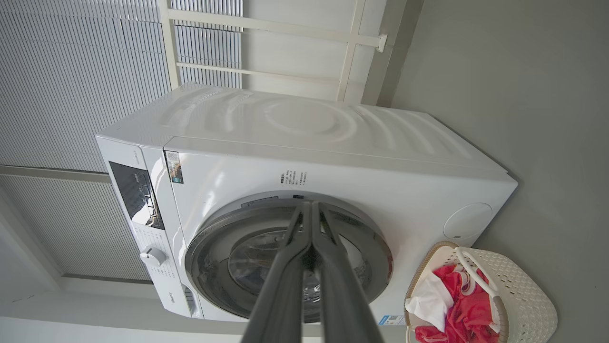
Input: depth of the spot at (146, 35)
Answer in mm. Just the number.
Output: 1198
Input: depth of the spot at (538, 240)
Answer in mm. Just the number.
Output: 439
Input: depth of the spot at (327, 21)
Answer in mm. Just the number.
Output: 1146
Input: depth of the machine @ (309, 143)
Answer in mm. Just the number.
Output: 484
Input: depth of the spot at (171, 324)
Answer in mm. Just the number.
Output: 1937
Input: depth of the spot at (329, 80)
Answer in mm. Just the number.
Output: 1308
